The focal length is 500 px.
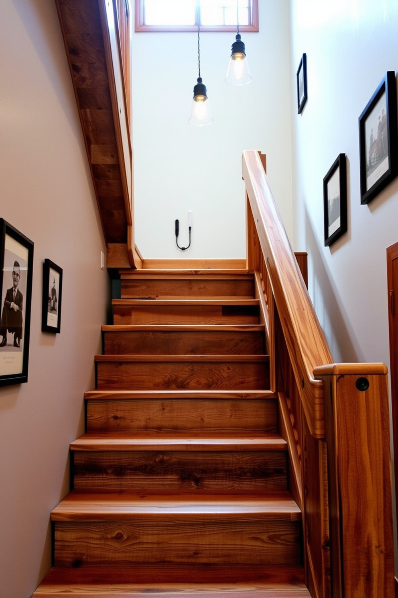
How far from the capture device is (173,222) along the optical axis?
15.3ft

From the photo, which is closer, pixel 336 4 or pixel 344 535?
pixel 344 535

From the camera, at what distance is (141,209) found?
4660 millimetres

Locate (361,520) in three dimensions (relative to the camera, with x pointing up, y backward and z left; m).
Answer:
(-0.45, -1.02, -0.33)

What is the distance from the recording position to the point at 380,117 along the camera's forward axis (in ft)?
6.53

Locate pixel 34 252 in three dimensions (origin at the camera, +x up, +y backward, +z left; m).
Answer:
(0.15, -1.63, 0.54)

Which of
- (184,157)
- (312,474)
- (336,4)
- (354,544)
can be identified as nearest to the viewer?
(354,544)

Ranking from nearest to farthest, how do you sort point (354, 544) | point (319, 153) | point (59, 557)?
point (354, 544) < point (59, 557) < point (319, 153)

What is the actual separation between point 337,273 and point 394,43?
1205 mm

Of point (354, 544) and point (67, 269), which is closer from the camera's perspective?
point (354, 544)

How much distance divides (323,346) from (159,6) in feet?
15.5

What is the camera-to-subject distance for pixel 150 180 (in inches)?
184

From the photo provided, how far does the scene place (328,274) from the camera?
9.70 feet

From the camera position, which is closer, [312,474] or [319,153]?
[312,474]

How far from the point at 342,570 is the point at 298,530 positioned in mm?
699

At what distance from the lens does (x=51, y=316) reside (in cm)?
179

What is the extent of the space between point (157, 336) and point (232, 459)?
0.96 m

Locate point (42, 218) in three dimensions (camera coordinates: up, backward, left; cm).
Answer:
(28, -172, 54)

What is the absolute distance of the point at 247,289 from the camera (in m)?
3.21

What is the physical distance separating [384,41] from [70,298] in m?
1.64

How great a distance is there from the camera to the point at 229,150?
15.3 feet

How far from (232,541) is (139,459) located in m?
0.48

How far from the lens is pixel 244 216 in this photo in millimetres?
4582
